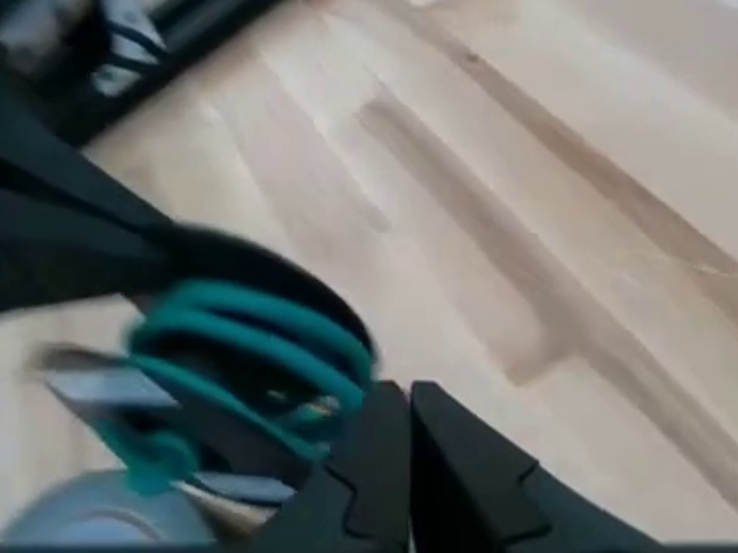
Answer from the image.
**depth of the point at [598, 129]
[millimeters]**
I'd say 285 mm.

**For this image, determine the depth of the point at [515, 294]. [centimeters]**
It's 25.8 cm away.

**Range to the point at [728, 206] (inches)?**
9.6 in.

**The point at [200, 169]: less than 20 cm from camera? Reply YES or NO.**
NO

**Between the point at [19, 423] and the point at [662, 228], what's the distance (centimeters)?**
31.8 cm or so.

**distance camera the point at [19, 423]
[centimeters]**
Maybe 32.9 cm.

